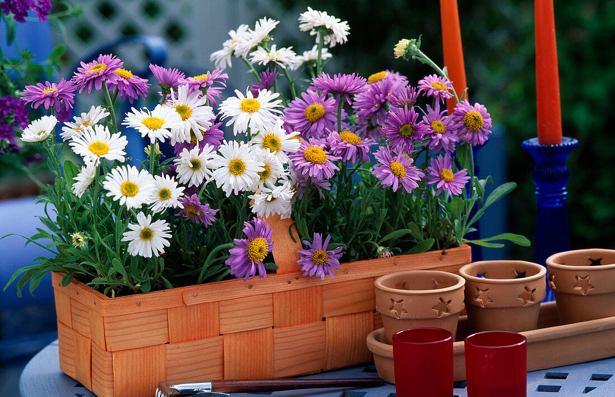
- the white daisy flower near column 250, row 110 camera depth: 28.9 in
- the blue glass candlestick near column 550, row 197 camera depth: 34.3 in
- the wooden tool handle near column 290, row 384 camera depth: 28.4 in
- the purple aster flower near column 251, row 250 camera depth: 27.8 in
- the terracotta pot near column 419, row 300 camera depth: 28.5 in
